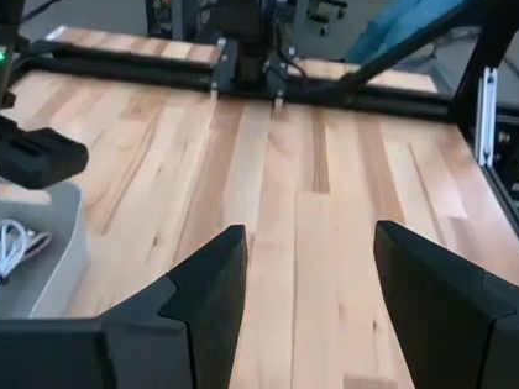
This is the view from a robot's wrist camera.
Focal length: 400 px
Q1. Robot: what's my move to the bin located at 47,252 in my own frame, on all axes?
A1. 22.2 centimeters to the left, 14.3 centimeters down and 22.6 centimeters forward, relative to the hand.

